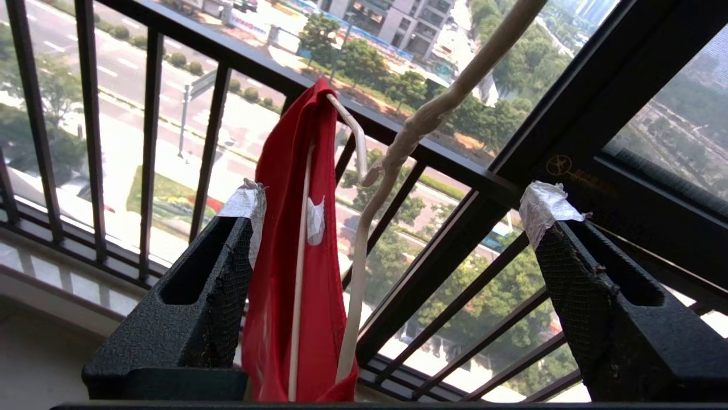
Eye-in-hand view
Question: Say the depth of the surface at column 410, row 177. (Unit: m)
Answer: 0.66 m.

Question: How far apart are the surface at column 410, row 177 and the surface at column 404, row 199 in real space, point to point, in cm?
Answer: 5 cm.

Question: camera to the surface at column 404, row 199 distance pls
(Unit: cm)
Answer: 69 cm.

